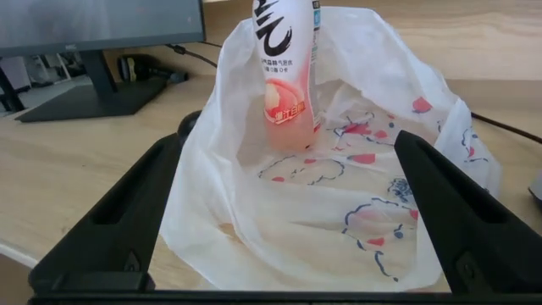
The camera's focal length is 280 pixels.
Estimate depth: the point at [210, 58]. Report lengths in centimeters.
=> 62.3cm
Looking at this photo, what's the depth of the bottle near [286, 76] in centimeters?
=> 28.3cm
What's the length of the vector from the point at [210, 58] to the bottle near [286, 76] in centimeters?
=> 39.5cm
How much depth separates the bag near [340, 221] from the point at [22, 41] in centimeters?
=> 30.3cm
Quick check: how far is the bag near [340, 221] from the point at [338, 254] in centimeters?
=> 3.4cm
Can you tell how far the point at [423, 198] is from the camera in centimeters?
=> 9.7cm
